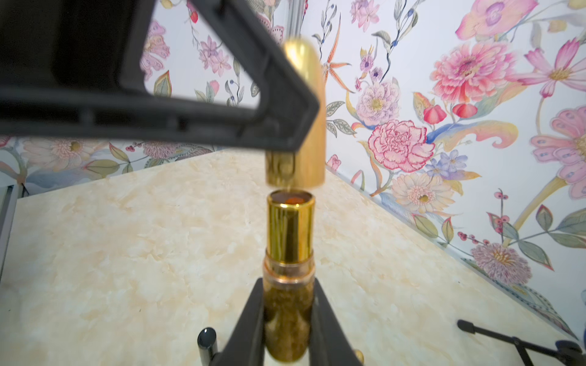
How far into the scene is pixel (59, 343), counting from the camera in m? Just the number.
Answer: 0.267
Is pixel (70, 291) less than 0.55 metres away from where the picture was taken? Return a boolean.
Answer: true
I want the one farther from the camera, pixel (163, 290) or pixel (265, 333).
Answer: pixel (163, 290)
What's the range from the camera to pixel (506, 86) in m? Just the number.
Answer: 0.373
